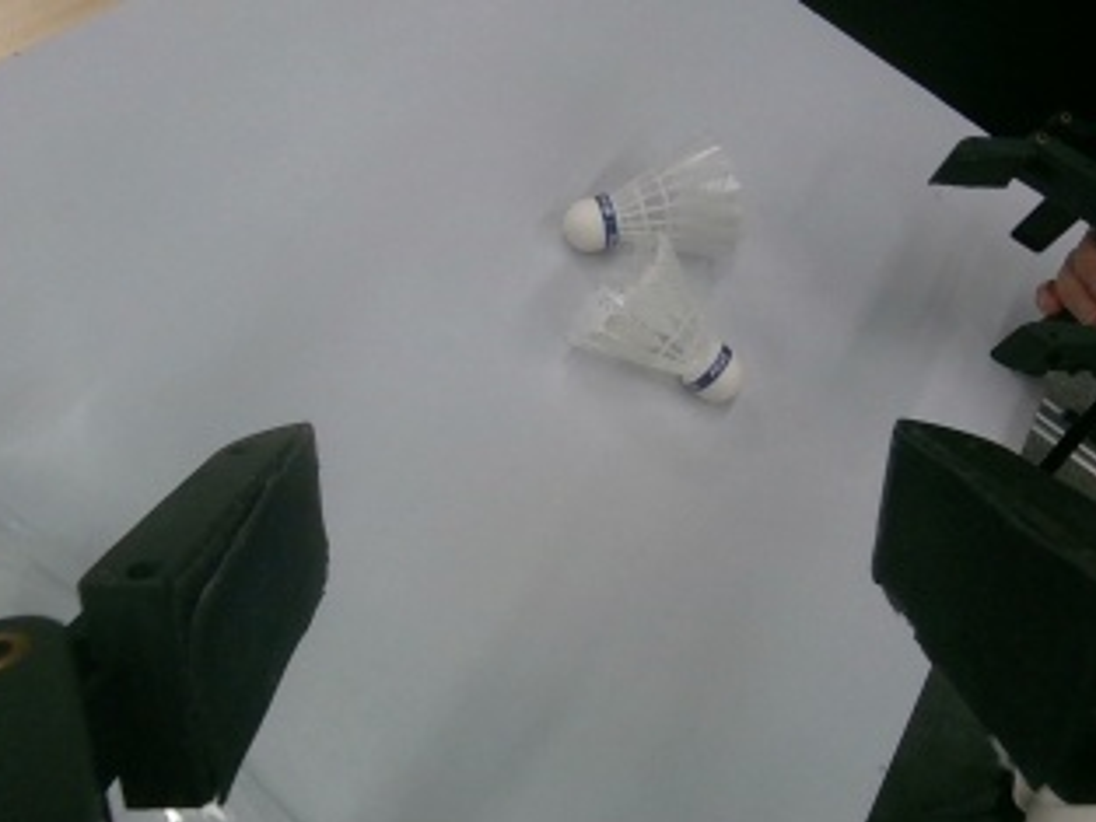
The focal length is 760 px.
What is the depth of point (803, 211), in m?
0.431
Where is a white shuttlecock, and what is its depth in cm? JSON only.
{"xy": [677, 201], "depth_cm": 35.9}
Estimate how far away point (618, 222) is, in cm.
36.3
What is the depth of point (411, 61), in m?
0.402
